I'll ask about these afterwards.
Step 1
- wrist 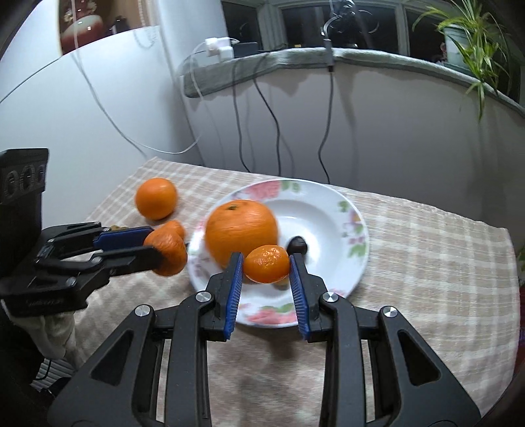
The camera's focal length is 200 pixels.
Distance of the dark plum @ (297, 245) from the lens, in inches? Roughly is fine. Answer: 7 in
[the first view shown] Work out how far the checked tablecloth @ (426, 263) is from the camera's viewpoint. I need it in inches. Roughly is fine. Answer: 6 in
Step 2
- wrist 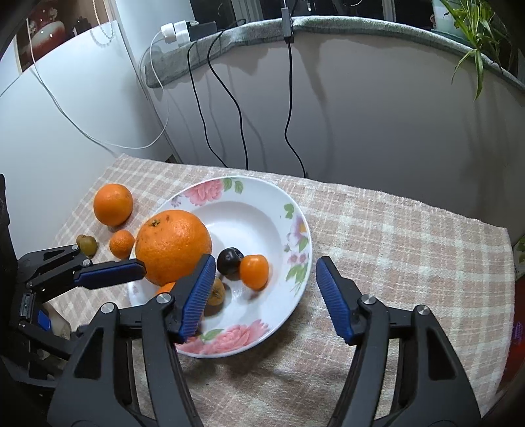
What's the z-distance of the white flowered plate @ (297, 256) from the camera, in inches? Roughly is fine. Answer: 6 in
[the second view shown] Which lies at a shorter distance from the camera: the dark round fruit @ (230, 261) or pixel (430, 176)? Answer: The dark round fruit @ (230, 261)
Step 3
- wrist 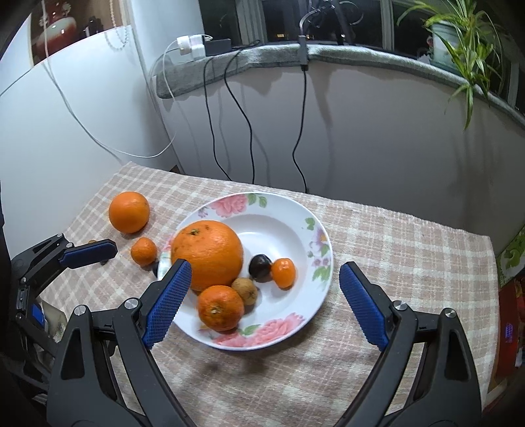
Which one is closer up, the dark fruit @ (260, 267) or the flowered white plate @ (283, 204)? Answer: The dark fruit
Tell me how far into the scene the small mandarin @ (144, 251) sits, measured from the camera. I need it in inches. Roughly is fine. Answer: 8 in
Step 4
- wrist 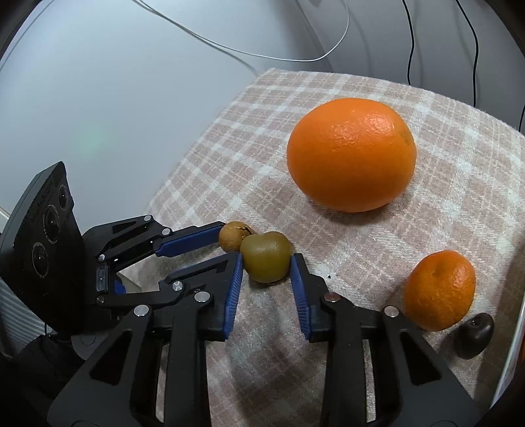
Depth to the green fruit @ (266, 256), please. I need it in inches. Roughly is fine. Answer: 5 in
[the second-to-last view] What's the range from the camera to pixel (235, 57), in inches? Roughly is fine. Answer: 13 in
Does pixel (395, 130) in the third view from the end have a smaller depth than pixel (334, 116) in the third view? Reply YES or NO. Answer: YES
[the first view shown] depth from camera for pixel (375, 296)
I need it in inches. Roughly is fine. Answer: 6 in
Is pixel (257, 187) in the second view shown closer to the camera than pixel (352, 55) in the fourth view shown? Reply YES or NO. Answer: YES
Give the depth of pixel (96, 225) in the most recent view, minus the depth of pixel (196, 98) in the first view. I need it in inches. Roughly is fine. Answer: -10 in
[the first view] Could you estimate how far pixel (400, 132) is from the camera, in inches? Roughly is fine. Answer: 13 in
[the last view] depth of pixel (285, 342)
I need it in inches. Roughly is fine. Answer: 4 in
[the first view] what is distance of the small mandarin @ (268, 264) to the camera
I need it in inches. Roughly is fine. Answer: 4 in
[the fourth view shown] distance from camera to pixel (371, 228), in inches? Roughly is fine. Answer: 4 in
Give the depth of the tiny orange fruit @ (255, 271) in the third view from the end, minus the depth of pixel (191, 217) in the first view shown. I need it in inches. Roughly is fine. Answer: -5 in
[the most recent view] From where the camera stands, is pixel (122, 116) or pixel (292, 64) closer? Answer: Pixel (122, 116)
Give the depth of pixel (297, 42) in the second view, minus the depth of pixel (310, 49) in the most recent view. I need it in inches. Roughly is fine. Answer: -3 in
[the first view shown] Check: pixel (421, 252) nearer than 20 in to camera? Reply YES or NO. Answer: YES
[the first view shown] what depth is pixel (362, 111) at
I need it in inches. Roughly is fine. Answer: 13 in
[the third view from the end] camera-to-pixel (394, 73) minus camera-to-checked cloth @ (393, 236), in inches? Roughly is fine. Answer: 2 in
